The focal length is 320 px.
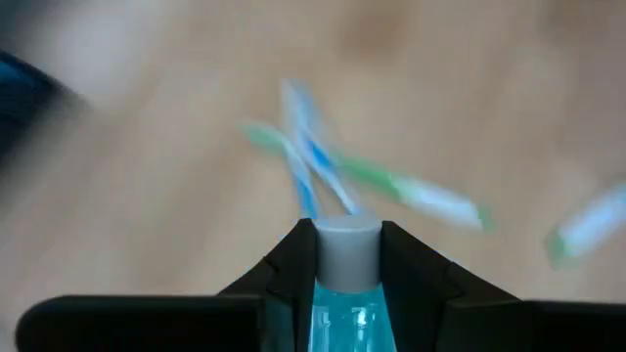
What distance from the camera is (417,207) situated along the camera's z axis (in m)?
0.228

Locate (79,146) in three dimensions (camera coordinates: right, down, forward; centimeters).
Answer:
(-18.7, -2.6, 24.8)

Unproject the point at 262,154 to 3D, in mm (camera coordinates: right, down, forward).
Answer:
(-41, -19, 243)

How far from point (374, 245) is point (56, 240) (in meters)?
0.246

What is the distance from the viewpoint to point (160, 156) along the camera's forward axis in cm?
24.4

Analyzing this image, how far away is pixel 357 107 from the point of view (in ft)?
0.827

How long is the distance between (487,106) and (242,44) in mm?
209

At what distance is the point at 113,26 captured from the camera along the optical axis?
279 mm

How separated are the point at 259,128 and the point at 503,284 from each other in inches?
8.16

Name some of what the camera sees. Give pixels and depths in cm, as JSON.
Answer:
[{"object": "grey cap", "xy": [348, 242], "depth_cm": 9.6}]

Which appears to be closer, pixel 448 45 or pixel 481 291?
pixel 481 291

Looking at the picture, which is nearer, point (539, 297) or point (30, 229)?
point (539, 297)

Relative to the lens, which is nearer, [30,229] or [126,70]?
[30,229]

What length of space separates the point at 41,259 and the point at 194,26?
0.218 m

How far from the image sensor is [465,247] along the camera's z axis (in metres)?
0.221

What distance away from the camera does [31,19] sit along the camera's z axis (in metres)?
0.282

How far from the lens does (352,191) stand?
0.232 m

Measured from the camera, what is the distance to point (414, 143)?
0.243 meters
